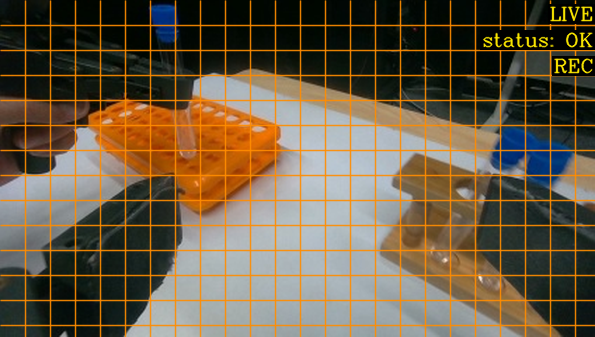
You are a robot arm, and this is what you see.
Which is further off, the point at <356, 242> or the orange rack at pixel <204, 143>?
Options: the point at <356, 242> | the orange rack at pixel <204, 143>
the orange rack at pixel <204, 143>
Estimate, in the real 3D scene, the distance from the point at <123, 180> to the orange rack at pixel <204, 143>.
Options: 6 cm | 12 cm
12 cm
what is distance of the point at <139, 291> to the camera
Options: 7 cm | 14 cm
7 cm
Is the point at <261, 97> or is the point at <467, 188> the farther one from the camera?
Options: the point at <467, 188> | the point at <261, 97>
the point at <261, 97>
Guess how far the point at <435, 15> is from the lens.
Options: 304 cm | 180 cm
180 cm
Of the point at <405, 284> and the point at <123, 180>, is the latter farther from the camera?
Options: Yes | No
Yes
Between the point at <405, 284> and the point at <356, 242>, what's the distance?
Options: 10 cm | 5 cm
5 cm
